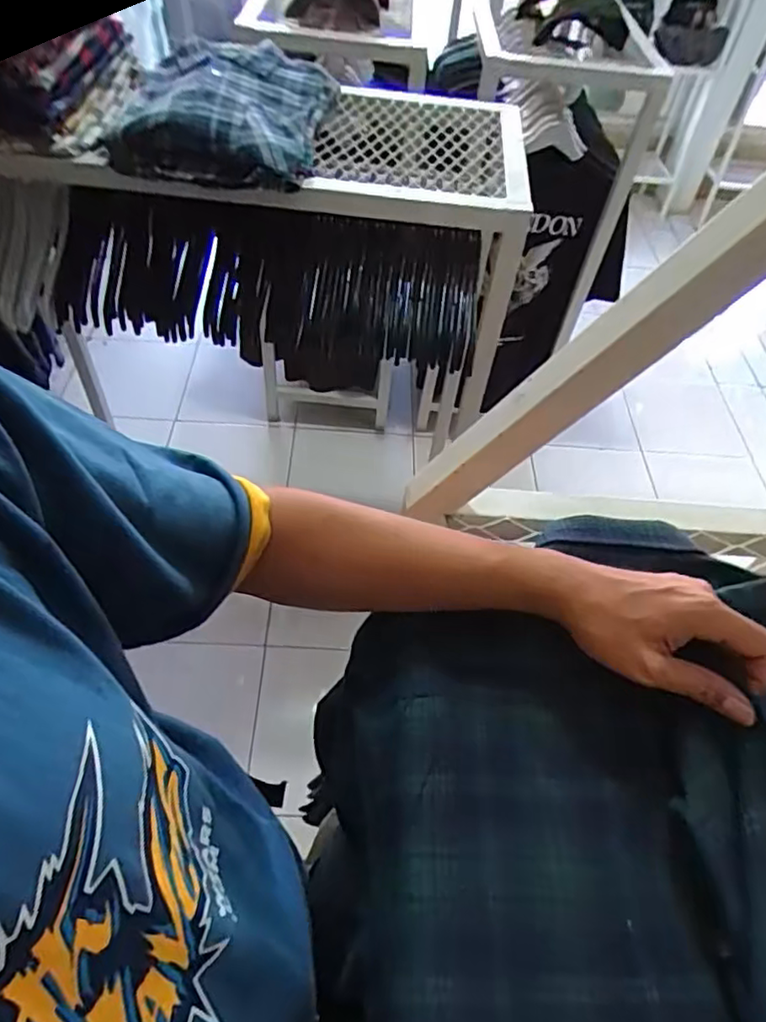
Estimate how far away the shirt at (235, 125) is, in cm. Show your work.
Opposite edges: (104, 136), (313, 162)
Physical span ≈ 30.8 cm
Span in pixels = √((313 − 104)² + (162 − 136)²) = 211 px
Focal length ≈ 620 px
Depth = focal length × physical span ÷ span in pixels = 620 × 30.8 ÷ 211 = 90.5 cm
